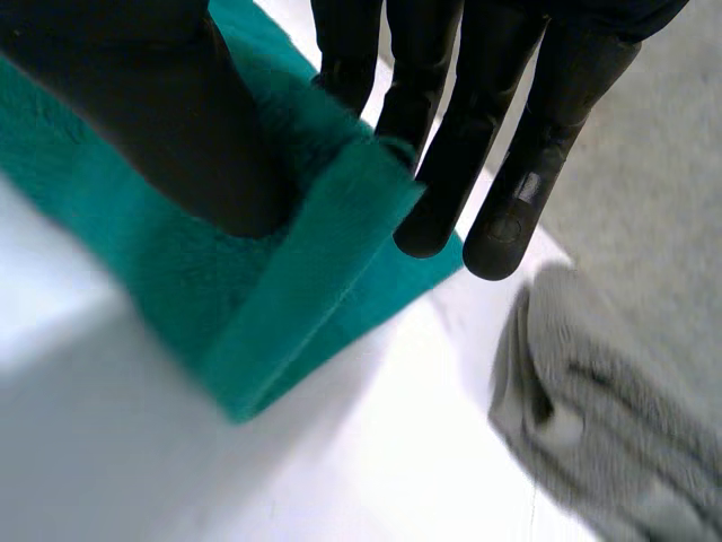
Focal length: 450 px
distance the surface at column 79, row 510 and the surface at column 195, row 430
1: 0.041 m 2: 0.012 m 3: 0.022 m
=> 1
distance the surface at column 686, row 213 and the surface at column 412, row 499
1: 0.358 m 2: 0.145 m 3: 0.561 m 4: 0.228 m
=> 3
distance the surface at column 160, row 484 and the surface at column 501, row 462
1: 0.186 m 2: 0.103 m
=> 1
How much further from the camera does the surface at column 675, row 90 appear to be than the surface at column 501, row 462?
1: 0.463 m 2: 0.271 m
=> 2
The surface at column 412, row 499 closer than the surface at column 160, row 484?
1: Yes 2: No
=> 2
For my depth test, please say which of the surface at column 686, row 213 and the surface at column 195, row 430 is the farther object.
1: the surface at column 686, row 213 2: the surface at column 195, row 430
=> 1
